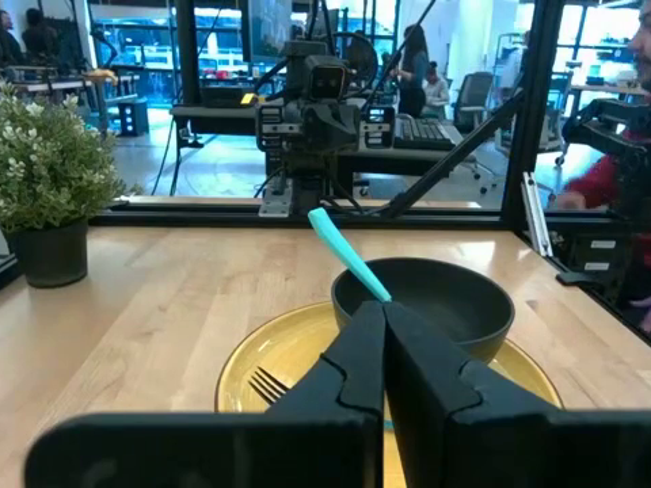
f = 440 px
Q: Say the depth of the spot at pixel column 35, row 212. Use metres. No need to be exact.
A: 0.46
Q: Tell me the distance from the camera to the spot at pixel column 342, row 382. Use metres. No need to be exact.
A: 0.06
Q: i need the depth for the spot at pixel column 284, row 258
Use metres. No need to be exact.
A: 0.63
